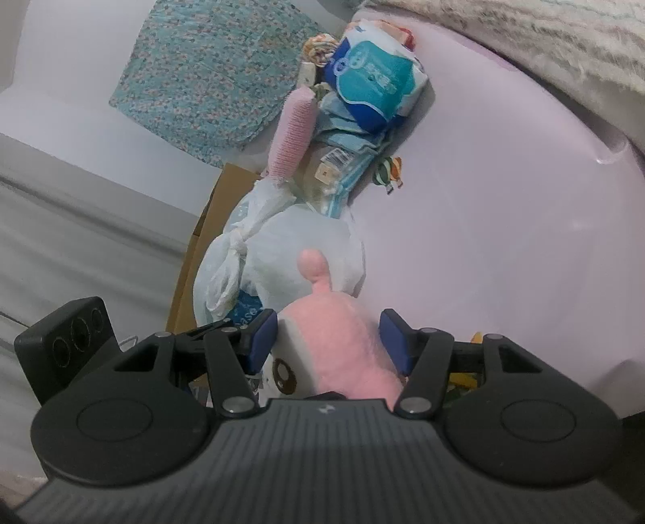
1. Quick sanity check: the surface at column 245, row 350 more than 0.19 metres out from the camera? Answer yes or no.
No.
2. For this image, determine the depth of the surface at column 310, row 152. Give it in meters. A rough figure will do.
About 0.32 metres.
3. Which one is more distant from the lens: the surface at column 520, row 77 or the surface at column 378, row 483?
The surface at column 520, row 77.
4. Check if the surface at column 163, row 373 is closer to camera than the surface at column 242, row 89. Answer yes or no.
Yes.
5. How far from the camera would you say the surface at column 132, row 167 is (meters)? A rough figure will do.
About 1.68 metres.
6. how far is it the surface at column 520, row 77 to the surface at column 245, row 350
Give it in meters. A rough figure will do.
About 0.21 metres.
